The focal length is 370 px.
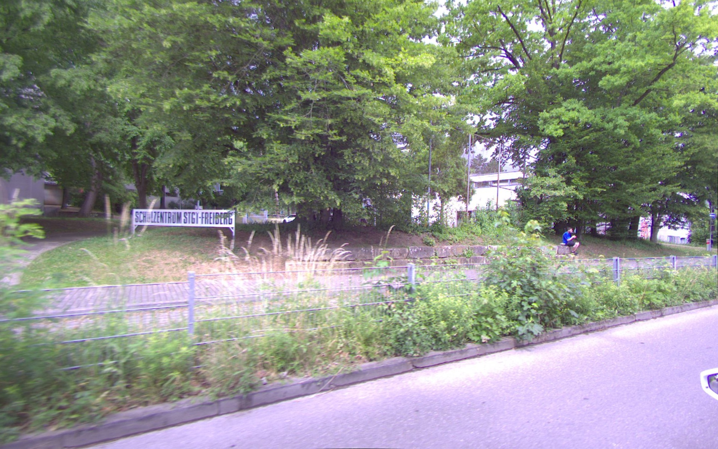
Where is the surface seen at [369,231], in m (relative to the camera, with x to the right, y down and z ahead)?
(0.29, 0.16, 13.54)

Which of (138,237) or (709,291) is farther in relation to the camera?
(138,237)

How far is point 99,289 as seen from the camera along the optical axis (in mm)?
7193

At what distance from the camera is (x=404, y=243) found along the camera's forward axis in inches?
495

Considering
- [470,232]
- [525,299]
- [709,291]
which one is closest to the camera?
[525,299]

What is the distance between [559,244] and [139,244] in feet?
54.5

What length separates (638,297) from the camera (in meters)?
7.06

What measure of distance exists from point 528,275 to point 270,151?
7445 millimetres

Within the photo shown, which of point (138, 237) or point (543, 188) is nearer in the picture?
point (138, 237)

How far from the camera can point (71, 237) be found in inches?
484

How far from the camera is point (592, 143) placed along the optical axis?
17.5m

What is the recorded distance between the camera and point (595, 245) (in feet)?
65.7

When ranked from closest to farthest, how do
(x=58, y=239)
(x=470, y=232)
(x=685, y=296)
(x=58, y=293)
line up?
(x=58, y=293), (x=685, y=296), (x=58, y=239), (x=470, y=232)

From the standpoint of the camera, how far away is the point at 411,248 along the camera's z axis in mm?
12404

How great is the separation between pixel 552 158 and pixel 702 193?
366 inches

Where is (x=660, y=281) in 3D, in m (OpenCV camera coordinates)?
(6.09, 1.05, 7.49)

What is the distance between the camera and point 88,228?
1552 cm

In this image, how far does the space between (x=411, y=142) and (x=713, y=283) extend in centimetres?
777

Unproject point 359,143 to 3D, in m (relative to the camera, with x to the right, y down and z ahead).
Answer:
(-0.06, -2.51, 11.41)

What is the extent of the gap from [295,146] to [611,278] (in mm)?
7730

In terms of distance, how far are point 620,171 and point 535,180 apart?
4053 millimetres

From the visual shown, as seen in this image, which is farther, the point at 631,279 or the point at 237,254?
the point at 237,254

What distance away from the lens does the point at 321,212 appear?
1173 centimetres
